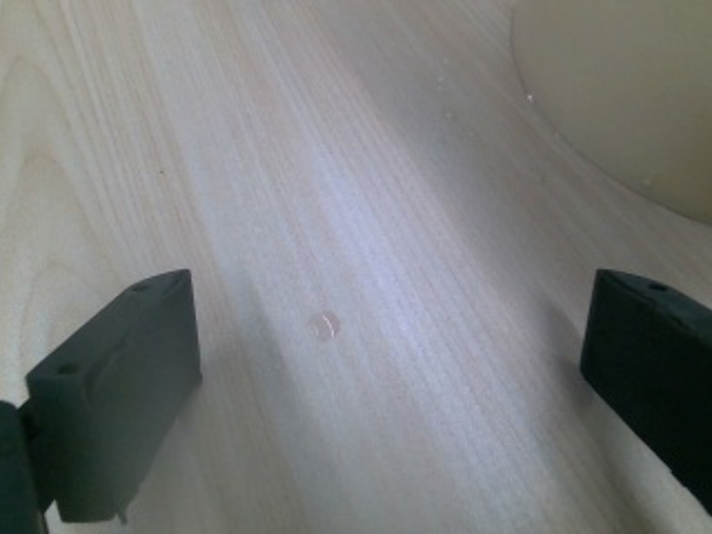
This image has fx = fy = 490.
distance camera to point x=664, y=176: 12cm
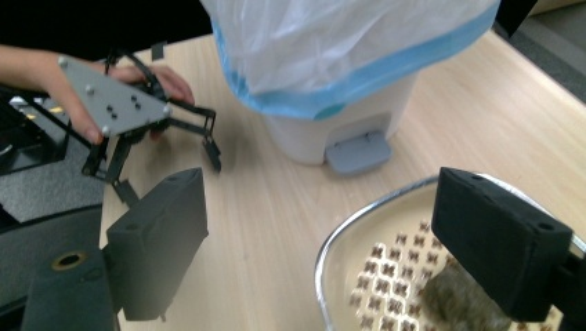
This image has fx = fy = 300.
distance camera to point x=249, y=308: 27cm
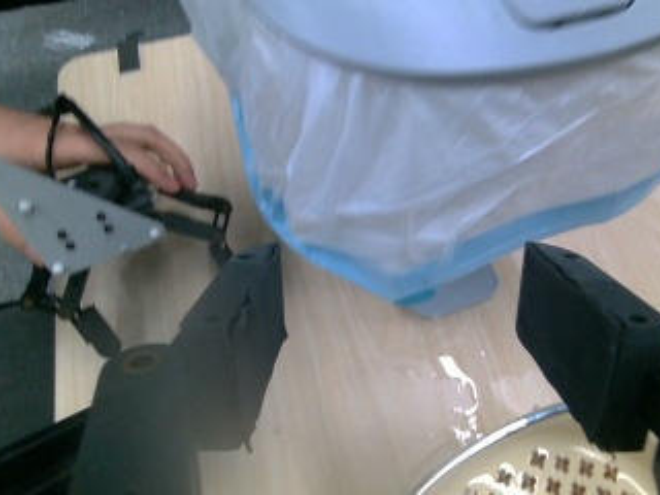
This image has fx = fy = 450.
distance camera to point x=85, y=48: 141cm
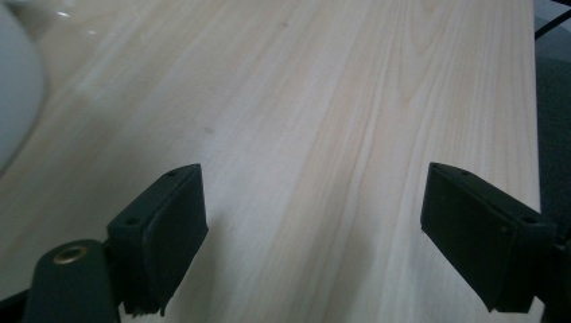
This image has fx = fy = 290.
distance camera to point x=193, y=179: 9cm
